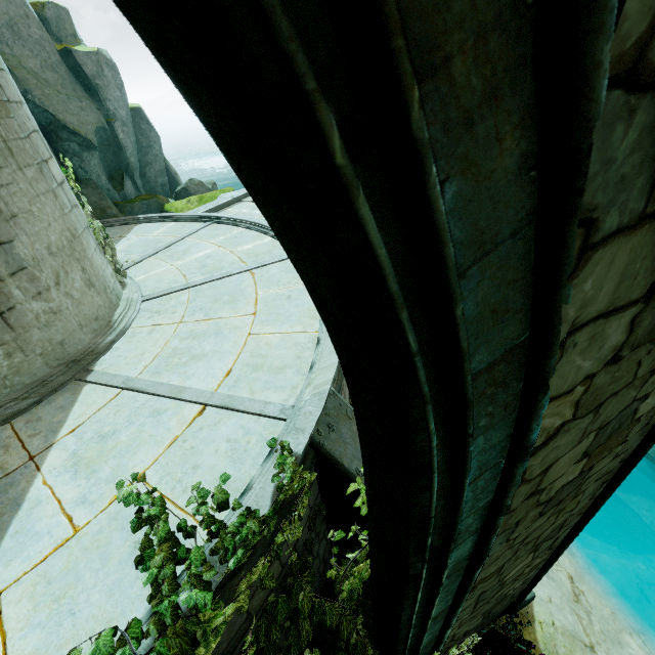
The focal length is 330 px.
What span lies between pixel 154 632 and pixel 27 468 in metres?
2.94

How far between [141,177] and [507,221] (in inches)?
732

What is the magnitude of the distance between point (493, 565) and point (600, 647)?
18.8ft

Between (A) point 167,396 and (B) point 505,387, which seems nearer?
(B) point 505,387

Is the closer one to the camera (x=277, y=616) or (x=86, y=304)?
(x=277, y=616)

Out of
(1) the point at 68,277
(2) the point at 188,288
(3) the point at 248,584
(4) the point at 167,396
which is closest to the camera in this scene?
(3) the point at 248,584

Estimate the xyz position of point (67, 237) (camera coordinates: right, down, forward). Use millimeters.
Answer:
(-4306, -1480, 5414)

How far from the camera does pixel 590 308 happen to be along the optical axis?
863 mm

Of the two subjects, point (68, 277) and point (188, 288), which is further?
point (188, 288)

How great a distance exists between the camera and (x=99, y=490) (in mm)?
3635

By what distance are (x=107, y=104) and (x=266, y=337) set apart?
13507 mm

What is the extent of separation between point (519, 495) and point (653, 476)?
13.1 metres

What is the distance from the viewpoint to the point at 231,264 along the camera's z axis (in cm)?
820

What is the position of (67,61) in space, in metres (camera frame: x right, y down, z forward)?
(-9.13, -9.31, 11.48)

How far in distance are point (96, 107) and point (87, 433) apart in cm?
1383

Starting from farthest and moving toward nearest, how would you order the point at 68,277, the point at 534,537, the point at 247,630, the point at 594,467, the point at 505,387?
the point at 68,277 > the point at 247,630 > the point at 534,537 > the point at 594,467 > the point at 505,387

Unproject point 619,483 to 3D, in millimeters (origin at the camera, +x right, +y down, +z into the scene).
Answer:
(2506, 1338, 2809)

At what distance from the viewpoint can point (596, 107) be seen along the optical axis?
507mm

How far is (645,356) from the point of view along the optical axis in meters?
1.40

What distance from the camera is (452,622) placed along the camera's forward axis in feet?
9.41

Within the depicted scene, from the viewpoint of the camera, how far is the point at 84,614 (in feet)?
9.02

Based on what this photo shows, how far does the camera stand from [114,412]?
179 inches

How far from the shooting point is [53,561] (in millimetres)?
3100
